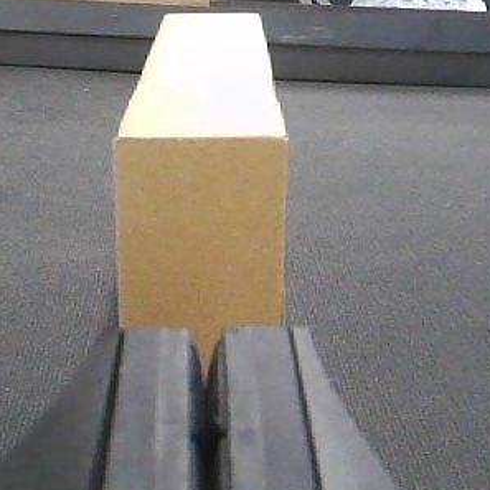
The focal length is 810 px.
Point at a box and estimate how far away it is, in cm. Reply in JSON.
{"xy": [198, 185], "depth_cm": 25.1}
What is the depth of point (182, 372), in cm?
10.3
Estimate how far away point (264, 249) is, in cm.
25.8
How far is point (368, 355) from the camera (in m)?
0.414
